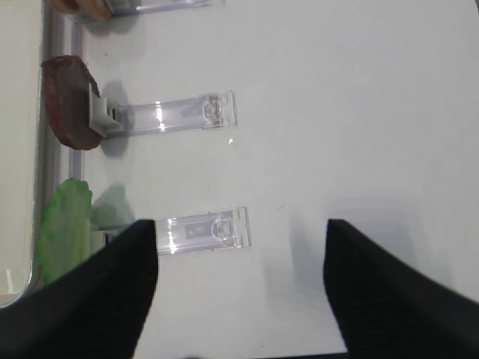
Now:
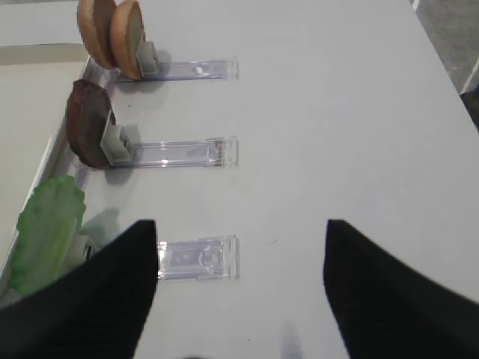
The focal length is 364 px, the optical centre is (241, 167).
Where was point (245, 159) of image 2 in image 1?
[244, 116]
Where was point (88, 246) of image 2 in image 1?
[105, 235]
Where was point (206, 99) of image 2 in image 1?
[192, 39]
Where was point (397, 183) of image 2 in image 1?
[403, 133]
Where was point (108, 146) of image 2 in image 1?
[98, 121]
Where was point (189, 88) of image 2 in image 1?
[170, 24]
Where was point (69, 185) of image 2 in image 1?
[71, 189]
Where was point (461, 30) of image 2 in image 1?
out of view
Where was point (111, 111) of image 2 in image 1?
[91, 82]
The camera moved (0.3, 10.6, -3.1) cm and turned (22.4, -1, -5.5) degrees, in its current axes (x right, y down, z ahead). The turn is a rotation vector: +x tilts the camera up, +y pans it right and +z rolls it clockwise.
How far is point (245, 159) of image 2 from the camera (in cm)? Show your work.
Match in image 1: (244, 116)
Lens distortion: small
With the camera's turn undone = (244, 116) rotated by (-22.4, 1, 5.5) degrees = (249, 261)
Shift in y = 261 − 159 = 102 px
Pixels from centre = 261 − 167 = 94 px
Depth = (focal length × move down − pixels from centre × move ahead) ÷ shift = (364 × 10.6 − 94 × (-3.1)) ÷ 102 = (3858.4 − (-291.4)) ÷ 102 = 4149.8 ÷ 102 = 40.7 cm
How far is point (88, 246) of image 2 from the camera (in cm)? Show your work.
Match in image 1: (105, 235)
Lens distortion: small
With the camera's turn undone = (105, 235) rotated by (-22.4, 1, 5.5) degrees = (77, 385)
Shift in y = 385 − 246 = 139 px
Pixels from centre = 385 − 167 = 218 px
Depth = (focal length × move down − pixels from centre × move ahead) ÷ shift = (364 × 10.6 − 218 × (-3.1)) ÷ 139 = (3858.4 − (-675.8)) ÷ 139 = 4534.2 ÷ 139 = 32.6 cm
